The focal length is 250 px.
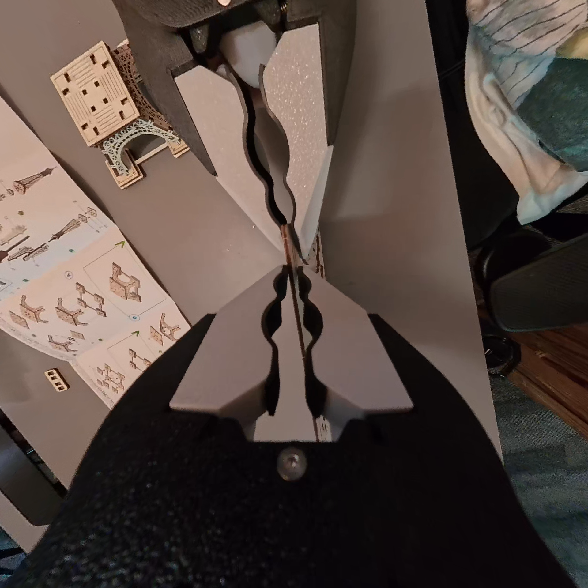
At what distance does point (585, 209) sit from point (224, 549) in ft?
4.410

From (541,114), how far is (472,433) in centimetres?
26.3

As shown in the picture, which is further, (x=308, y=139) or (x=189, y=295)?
(x=189, y=295)

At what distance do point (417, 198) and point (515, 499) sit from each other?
20.6 cm

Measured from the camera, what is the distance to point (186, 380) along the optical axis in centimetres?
7.1

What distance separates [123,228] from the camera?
236 millimetres

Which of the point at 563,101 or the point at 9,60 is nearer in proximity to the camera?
the point at 563,101

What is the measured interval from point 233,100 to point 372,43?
14.4 centimetres

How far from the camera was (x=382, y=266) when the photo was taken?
225 millimetres

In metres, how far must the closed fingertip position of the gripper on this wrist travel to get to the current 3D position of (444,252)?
0.148

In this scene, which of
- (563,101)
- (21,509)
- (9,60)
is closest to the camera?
(563,101)

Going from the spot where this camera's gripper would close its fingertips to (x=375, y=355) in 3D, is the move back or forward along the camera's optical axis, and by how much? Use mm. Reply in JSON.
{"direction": "back", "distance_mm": 73}

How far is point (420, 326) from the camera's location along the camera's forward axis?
0.784 ft

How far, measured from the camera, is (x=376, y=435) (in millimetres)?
60

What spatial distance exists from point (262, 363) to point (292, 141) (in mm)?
101

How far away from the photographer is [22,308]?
0.806ft

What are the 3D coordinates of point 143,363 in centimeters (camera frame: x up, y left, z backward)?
(-7.9, 17.1, -28.0)

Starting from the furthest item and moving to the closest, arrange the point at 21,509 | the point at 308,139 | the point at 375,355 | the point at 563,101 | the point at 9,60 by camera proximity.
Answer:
the point at 21,509 > the point at 9,60 > the point at 563,101 > the point at 308,139 > the point at 375,355

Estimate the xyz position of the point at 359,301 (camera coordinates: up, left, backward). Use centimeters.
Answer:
(-0.8, -6.3, -23.7)

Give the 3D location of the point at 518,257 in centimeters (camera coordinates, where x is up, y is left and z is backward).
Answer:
(12.9, -79.1, -86.7)

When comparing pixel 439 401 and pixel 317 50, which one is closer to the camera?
pixel 439 401

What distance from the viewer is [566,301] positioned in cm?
25.3

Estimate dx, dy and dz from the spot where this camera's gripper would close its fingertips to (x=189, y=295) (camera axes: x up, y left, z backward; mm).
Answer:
(-16, 106, -99)

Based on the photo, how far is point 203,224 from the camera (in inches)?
8.98

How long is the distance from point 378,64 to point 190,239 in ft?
0.671

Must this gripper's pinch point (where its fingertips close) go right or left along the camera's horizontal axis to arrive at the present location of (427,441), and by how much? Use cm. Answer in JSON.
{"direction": "right", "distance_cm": 3.1}

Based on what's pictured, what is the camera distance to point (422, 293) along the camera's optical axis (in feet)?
0.751
